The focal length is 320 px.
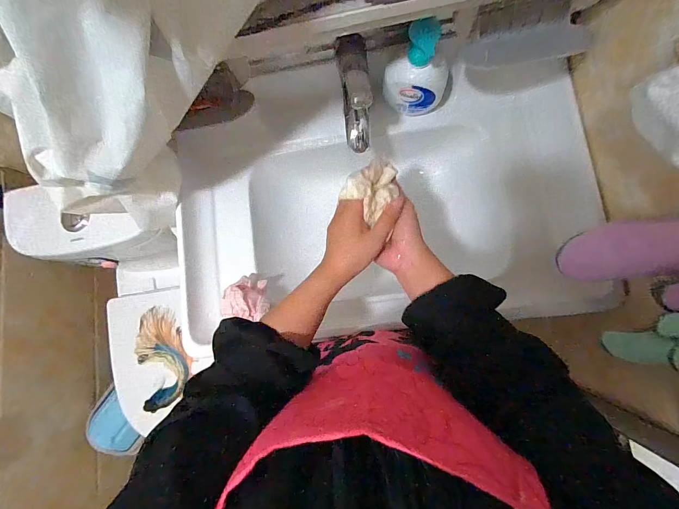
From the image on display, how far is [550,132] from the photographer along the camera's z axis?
53.7 cm

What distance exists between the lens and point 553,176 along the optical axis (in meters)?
0.540

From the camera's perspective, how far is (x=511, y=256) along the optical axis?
1.865ft

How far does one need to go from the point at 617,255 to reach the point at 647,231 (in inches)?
1.66

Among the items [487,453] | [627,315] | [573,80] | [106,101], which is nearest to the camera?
[487,453]

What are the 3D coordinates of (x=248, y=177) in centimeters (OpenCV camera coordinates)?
(-17.7, -15.0, 62.6)

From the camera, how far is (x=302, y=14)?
33.3cm

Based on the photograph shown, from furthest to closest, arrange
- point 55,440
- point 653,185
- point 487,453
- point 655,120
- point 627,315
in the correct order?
point 55,440 → point 653,185 → point 627,315 → point 655,120 → point 487,453

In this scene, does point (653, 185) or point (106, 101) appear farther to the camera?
point (653, 185)

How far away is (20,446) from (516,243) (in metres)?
1.375

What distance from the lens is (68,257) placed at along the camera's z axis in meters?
0.743

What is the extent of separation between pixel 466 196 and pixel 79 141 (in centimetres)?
60.2

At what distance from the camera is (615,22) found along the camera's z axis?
0.429 m

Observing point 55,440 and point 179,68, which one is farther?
point 55,440

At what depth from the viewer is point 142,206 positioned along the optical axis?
546mm

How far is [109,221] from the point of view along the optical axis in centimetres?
73.4

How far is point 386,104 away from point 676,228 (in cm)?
44.2

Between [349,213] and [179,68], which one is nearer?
[179,68]

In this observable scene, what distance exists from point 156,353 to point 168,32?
2.904ft

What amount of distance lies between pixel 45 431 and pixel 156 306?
1.736 ft

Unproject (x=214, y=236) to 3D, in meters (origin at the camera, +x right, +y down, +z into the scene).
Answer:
(-0.238, -0.035, 0.610)

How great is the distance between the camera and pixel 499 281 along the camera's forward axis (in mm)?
578

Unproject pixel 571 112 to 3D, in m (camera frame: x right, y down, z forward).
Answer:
(0.377, -0.230, 0.521)
